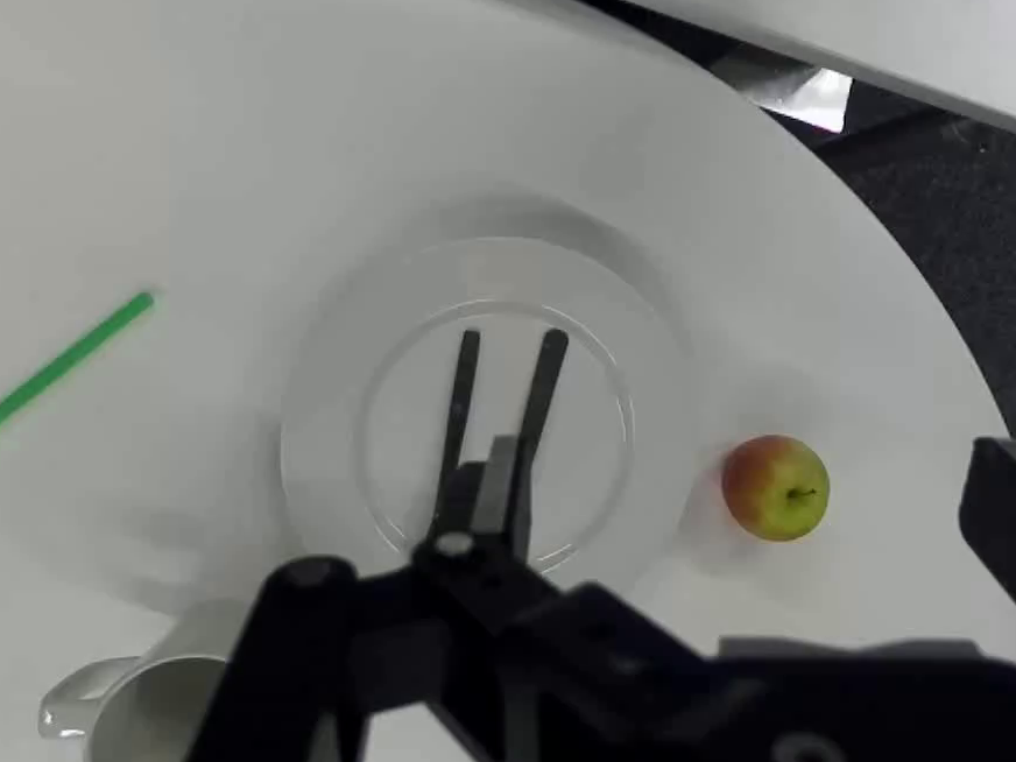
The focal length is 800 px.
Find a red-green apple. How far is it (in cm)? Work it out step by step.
Location: (777, 488)
Edge pixels: (720, 488), (828, 488)
Apparent size = 828 - 720 = 108 px
Physical size: about 6.9 cm
Distance from the camera = focal length * physical size / apparent size = 800 * 6.9 / 108 = 51.1 cm
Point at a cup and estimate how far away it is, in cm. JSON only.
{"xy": [153, 719], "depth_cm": 41.3}
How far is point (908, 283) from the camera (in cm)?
56.6
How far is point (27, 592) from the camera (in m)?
0.446
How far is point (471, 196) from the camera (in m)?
0.487
